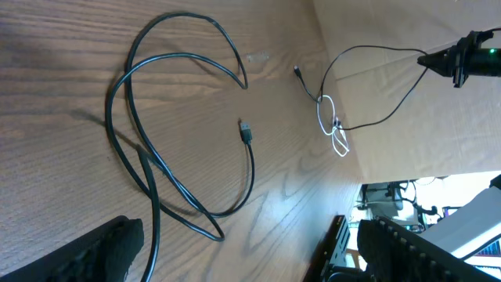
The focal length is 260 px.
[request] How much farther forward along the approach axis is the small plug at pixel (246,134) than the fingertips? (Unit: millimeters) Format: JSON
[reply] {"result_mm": 293}
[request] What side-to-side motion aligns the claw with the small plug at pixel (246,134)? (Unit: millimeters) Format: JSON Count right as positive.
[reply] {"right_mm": -10}
